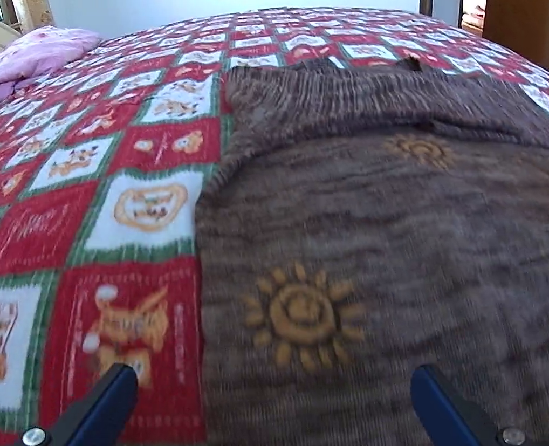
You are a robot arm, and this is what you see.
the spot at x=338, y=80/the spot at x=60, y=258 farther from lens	The spot at x=338, y=80.
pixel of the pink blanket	x=28, y=61
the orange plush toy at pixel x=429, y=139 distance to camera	Not in this picture.
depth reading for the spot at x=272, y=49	532 millimetres.
